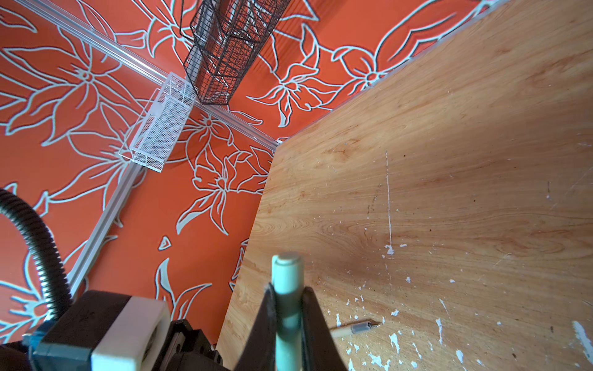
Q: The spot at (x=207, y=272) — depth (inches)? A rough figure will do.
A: About 28 in
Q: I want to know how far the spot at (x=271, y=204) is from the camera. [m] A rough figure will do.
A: About 0.73 m
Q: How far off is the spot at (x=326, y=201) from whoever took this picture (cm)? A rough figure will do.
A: About 49 cm
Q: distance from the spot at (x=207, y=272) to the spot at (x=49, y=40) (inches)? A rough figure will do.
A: About 32 in
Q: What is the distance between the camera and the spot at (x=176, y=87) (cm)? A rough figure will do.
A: About 63 cm
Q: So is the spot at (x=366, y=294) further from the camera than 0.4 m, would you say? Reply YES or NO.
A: NO
